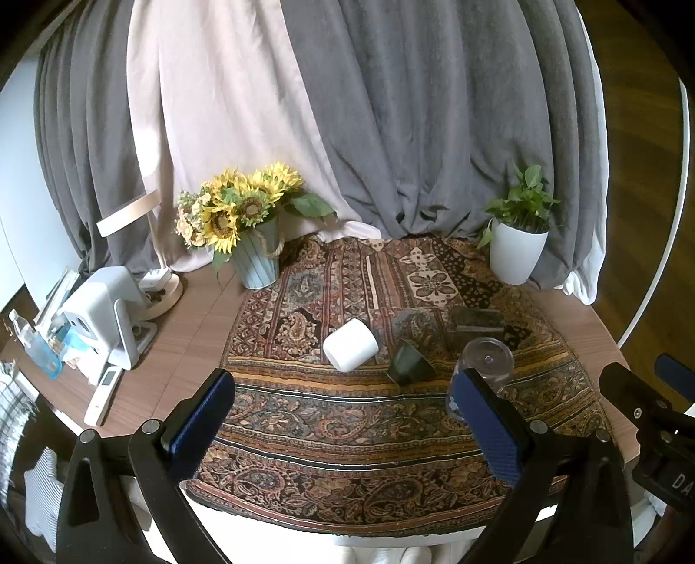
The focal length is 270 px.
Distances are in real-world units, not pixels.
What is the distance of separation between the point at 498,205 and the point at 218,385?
21.74 inches

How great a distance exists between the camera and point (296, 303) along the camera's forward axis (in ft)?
1.814

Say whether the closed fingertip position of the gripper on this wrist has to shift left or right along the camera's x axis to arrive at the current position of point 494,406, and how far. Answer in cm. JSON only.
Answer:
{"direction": "right", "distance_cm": 5.3}

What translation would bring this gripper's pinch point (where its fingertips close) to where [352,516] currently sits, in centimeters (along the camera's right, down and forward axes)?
(0.9, 22.7, 10.0)

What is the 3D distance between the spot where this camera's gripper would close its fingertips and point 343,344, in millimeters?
255

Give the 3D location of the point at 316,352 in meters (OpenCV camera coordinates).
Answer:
(-0.048, 0.101, 0.444)

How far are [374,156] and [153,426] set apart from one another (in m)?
0.578

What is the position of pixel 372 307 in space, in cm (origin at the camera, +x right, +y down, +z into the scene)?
(5.6, 2.8, 52.7)

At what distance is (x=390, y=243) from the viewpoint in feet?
2.207

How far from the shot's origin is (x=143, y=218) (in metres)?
0.676

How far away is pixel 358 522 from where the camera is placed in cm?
22.3

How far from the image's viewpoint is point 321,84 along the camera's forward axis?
0.446 m

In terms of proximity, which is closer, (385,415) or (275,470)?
(275,470)

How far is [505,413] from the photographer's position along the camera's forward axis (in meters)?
0.072

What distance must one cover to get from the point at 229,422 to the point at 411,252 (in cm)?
57.2

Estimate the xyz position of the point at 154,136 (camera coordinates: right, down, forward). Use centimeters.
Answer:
(-50.1, -41.5, 47.5)

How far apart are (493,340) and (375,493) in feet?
0.762

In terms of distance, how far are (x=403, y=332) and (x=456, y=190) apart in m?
0.332

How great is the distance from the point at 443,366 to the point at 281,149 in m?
0.548

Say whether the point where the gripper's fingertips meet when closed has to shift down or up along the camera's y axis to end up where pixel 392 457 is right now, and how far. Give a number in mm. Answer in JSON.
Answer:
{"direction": "down", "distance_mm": 175}

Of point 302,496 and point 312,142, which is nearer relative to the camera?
point 302,496

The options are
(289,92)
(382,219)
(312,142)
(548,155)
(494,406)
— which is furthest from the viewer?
(382,219)

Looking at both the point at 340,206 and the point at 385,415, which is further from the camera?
the point at 340,206

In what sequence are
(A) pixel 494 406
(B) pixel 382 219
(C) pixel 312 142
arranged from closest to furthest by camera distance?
(A) pixel 494 406, (C) pixel 312 142, (B) pixel 382 219

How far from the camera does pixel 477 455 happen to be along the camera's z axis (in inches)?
10.63

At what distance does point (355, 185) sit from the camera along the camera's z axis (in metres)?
0.641

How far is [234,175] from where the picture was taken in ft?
1.587
